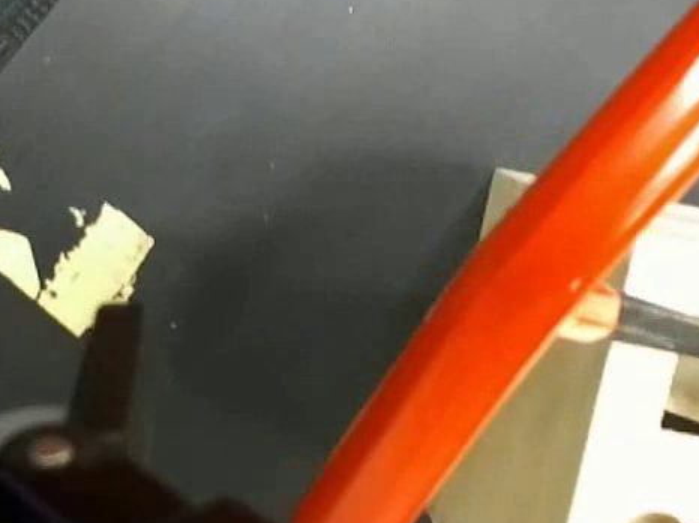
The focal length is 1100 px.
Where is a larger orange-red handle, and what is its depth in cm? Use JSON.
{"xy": [545, 276], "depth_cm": 18.2}
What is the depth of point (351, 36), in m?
0.417
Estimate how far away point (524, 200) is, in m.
0.187
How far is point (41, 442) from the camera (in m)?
0.115
